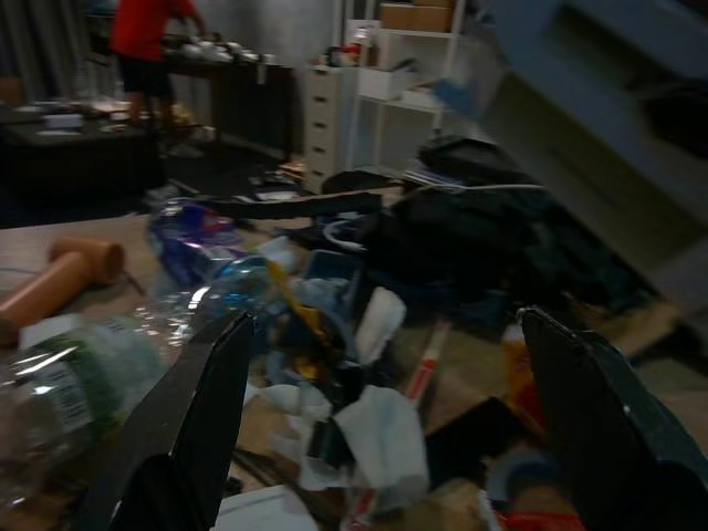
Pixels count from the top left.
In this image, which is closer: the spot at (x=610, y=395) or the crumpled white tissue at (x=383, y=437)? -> The nearer to the camera, of the spot at (x=610, y=395) and the crumpled white tissue at (x=383, y=437), is the spot at (x=610, y=395).
